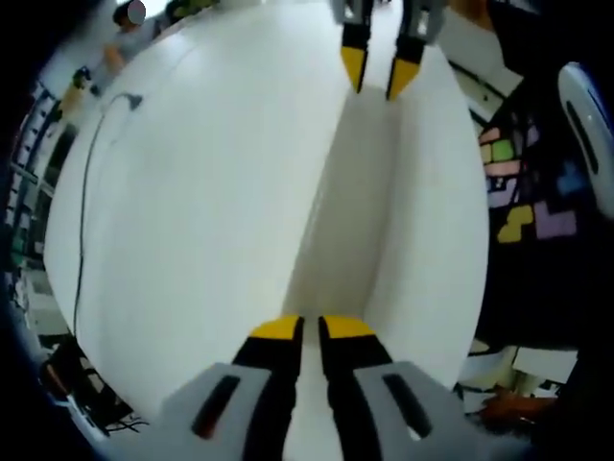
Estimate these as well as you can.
The surface at column 154, row 290 is less than 6 cm from camera, true? -> nope
how much further is the surface at column 259, row 81 than the surface at column 227, row 230 from the cam
Give it in centimetres. Leave out the unit. -> 4.1
Which one is deeper in the image, the surface at column 262, row 281 or the surface at column 308, row 115? -> surface at column 308, row 115
Could you figure out which of the surface at column 154, row 133 and the surface at column 334, row 283 is farther away? -> surface at column 154, row 133
